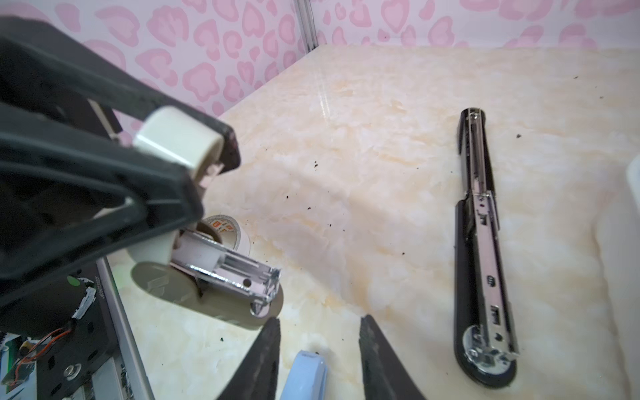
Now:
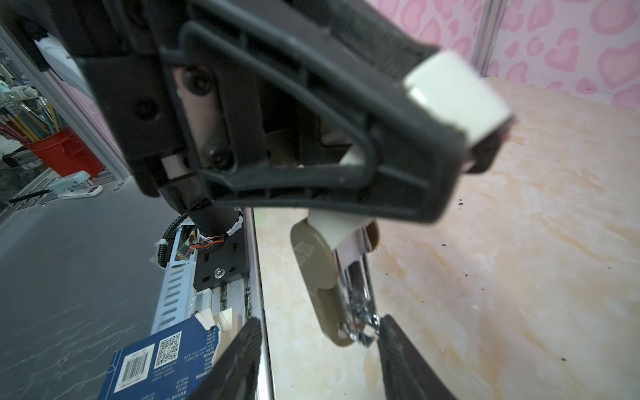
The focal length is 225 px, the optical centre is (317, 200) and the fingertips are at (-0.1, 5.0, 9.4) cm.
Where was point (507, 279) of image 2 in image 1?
[359, 212]
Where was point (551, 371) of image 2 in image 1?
[397, 267]
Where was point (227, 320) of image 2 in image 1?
out of view
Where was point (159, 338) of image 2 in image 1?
out of view
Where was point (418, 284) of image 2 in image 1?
[295, 254]
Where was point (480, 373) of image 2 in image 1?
[353, 301]
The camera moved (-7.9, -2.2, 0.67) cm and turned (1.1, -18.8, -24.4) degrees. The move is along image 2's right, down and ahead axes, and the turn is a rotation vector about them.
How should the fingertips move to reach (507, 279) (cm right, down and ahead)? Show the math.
Match in image 1: (359, 212)
Lens distortion: small
With the camera's turn undone = (359, 212) rotated by (-1.1, 18.8, 24.4) degrees = (430, 253)
Parallax in x = 430 - 507 = -77 px
Pixels from centre = 430 - 317 = 113 px
Depth = (focal length · move right - pixels from centre · move ahead) / parallax = (225 · (-7.9) - 113 · 0.67) / (-77) = (-1777.5 - 75.71) / (-77) = -1853.21 / (-77) = 24.1 cm
Right of the camera ≈ 20.5 cm
Down from the camera ≈ 8.1 cm
From the fingertips = (right, down, depth) - fingertips = (20.5, 8.1, 24.1) - (-0.1, 5.0, 9.4) = (20.6, 3.1, 14.7) cm
Is that point where the fingertips would close? no
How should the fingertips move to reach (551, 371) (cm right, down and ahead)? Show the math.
Match in image 1: (397, 267)
Lens distortion: small
With the camera's turn undone = (397, 267) rotated by (-1.1, 18.8, 24.4) degrees = (447, 333)
Parallax in x = 447 - 551 = -104 px
Pixels from centre = 447 - 317 = 130 px
Depth = (focal length · move right - pixels from centre · move ahead) / parallax = (225 · (-7.9) - 130 · 0.67) / (-104) = (-1777.5 - 87.1) / (-104) = -1864.6 / (-104) = 17.9 cm
Right of the camera ≈ 18.7 cm
Down from the camera ≈ 12.8 cm
From the fingertips = (right, down, depth) - fingertips = (18.7, 12.8, 17.9) - (-0.1, 5.0, 9.4) = (18.8, 7.8, 8.5) cm
Is that point where the fingertips would close? no
